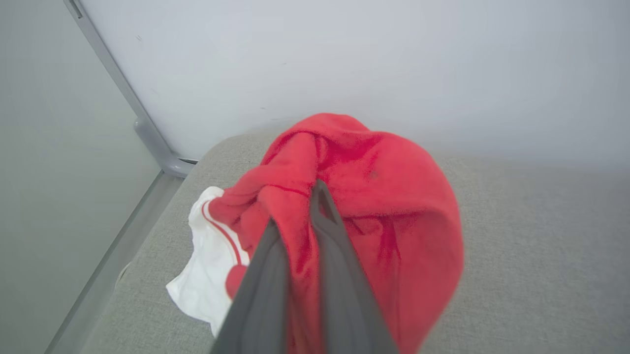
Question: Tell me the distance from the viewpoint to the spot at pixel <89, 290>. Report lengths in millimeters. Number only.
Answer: 528

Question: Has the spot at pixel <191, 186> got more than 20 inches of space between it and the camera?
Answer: no

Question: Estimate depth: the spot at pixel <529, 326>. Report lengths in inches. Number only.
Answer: 8.2

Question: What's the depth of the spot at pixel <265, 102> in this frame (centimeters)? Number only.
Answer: 51.9

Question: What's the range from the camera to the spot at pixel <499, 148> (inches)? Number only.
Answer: 18.2

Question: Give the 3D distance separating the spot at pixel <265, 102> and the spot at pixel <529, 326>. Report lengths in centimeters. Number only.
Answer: 52.3

